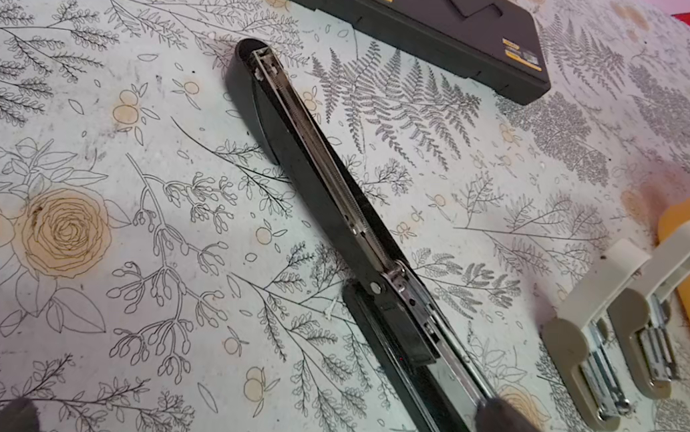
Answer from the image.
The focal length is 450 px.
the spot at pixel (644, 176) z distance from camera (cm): 48.3
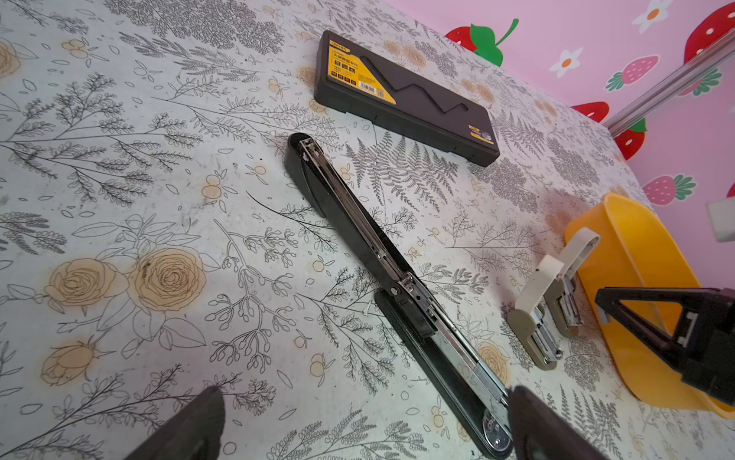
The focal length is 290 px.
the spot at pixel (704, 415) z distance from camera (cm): 37.7
